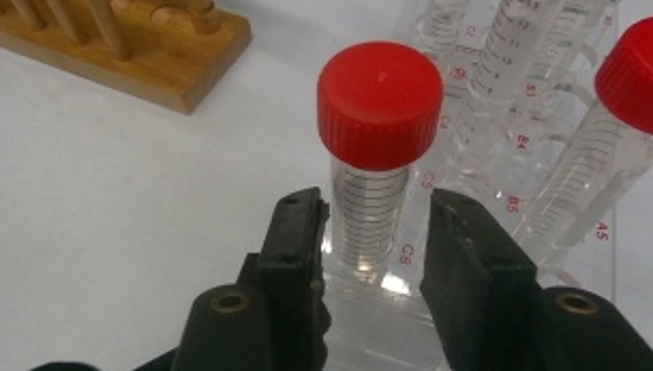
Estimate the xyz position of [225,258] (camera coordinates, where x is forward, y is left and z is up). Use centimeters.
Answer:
(19.7, 4.3, -3.1)

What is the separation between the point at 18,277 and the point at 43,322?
2.5 cm

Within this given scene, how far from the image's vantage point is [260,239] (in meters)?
0.20

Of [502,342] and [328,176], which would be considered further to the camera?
[328,176]

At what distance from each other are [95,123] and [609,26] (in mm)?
236

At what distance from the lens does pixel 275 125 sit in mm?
241

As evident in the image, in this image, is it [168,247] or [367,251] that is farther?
[168,247]

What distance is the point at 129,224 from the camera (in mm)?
207

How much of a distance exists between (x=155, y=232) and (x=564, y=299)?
17.4 centimetres

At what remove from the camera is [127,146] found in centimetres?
23.3

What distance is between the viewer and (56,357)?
0.17m

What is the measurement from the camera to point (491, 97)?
15.3cm

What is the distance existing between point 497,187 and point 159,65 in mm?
186

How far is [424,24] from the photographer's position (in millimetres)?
178

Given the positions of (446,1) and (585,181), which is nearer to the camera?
(585,181)

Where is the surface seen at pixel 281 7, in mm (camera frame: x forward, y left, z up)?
(298, 28, 112)

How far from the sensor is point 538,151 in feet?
0.46

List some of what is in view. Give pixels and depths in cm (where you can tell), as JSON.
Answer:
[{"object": "red-capped tube", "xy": [369, 198], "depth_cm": 7.3}, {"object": "clear plastic rack", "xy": [390, 327]}]
